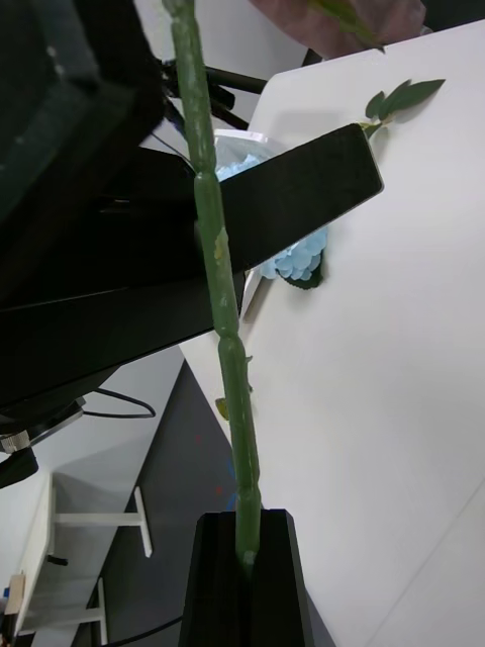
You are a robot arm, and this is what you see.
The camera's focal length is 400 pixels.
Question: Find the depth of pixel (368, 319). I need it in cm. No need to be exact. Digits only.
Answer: 53

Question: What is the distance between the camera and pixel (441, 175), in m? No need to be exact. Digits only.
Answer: 0.48

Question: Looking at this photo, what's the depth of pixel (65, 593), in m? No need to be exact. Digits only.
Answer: 3.34

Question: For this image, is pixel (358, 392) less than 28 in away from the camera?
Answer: yes

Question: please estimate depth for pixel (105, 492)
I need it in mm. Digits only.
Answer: 3196

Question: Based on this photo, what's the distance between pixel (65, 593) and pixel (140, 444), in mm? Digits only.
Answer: 1530

